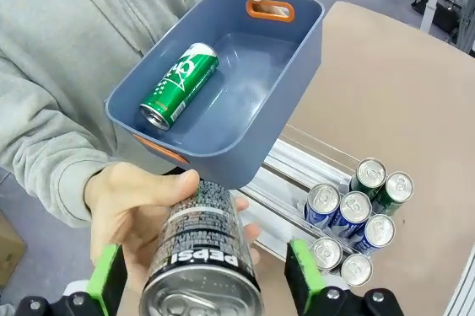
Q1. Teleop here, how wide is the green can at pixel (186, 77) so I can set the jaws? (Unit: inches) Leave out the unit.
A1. 2.0

